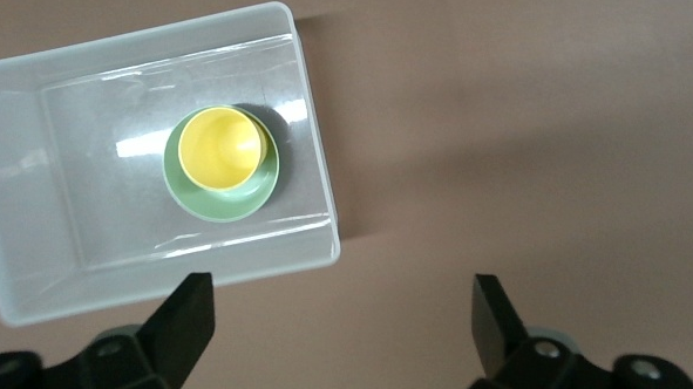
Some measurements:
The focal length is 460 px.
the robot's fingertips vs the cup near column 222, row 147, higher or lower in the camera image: lower
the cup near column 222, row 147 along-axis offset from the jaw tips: 31.1 cm
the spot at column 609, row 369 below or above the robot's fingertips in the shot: below
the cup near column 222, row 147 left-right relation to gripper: left
